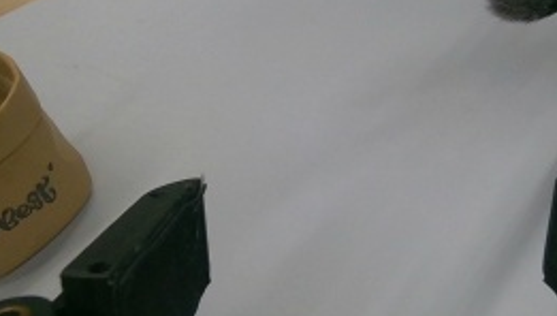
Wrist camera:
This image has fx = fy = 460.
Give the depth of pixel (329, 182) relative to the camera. 0.253 metres
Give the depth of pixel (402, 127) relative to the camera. 0.274 metres
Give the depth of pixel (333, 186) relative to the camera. 0.251 metres
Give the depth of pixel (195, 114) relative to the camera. 0.297 metres
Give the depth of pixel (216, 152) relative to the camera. 0.275 metres
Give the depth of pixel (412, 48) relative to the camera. 0.321 metres
